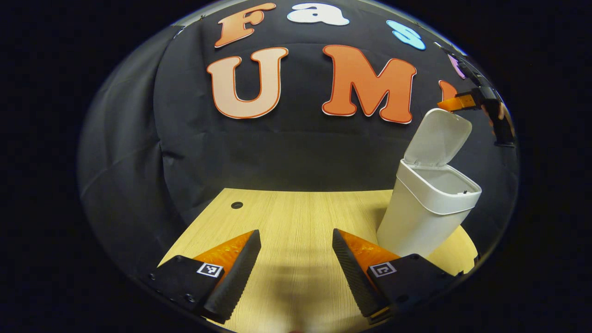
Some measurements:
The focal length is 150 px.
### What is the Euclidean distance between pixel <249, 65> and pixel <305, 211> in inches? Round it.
They're about 25 in apart.

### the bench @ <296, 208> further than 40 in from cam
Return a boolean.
False

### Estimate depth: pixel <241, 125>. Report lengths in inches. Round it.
I'd say 19 in.

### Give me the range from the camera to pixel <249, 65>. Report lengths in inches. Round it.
Close to 14 in.

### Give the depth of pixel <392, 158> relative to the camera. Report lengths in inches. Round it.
Somewhere near 21 in.

